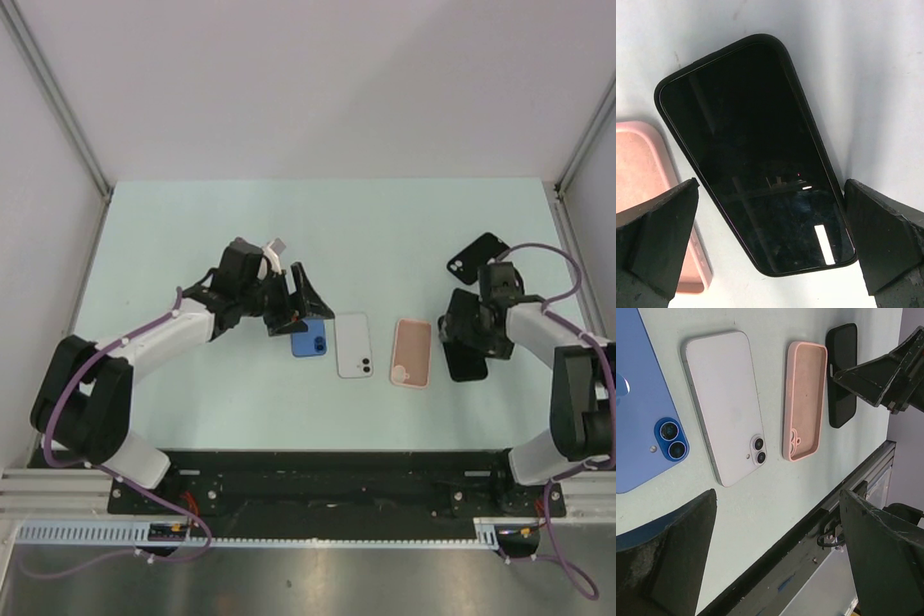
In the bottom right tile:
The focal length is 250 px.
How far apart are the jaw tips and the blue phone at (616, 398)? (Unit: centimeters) About 12.8 centimeters straight-line.
